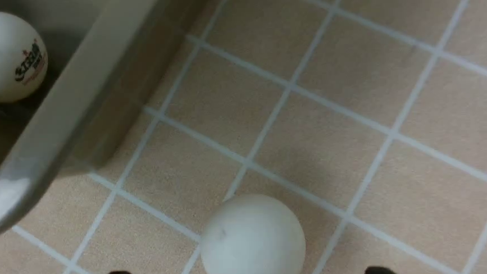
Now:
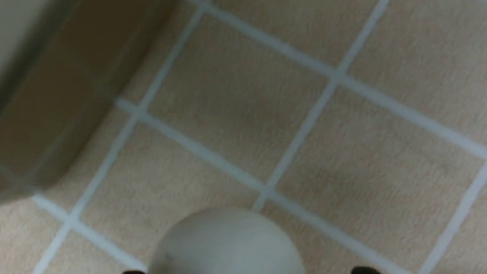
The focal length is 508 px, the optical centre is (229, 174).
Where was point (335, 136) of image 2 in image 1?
[290, 124]
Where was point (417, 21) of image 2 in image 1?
[341, 47]
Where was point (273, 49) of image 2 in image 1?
[248, 69]
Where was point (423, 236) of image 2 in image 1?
[348, 186]
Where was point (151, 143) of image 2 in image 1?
[169, 135]
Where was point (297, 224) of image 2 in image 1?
[267, 183]
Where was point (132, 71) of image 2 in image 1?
[155, 87]
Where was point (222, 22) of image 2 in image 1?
[213, 52]
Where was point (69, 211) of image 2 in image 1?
[114, 182]
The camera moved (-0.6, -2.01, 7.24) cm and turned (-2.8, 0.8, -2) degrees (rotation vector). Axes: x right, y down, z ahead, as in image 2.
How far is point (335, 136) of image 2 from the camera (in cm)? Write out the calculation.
Match in image 1: (290, 124)
Lens distortion: small
Without the rotation = (290, 124) rotated by (2.8, -0.8, 2) degrees = (285, 101)
Parallax in x = 285 - 335 = -50 px
Pixels from centre = 285 - 229 = 56 px
Depth = (focal length · move right - pixels from centre · move ahead) / parallax = (508 · (-0.6) - 56 · 7.24) / (-50) = (-304.8 - 405.44) / (-50) = -710.24 / (-50) = 14.2 cm
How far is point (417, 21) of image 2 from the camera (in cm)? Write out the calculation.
Match in image 1: (341, 47)
Lens distortion: small
Without the rotation = (341, 47) rotated by (2.8, -0.8, 2) degrees = (340, 25)
Parallax in x = 340 - 417 = -77 px
Pixels from centre = 340 - 229 = 111 px
Depth = (focal length · move right - pixels from centre · move ahead) / parallax = (508 · (-0.6) - 111 · 7.24) / (-77) = (-304.8 - 803.64) / (-77) = -1108.44 / (-77) = 14.4 cm
